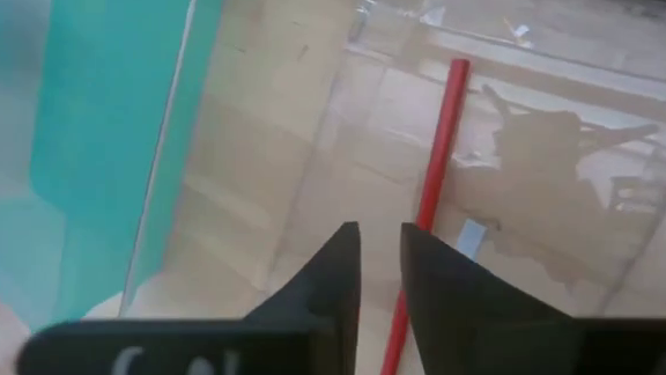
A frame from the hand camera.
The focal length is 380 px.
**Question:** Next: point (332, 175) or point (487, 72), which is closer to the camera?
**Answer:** point (487, 72)

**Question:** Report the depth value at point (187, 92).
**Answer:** 21.6 cm

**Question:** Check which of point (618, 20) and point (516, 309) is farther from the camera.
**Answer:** point (618, 20)

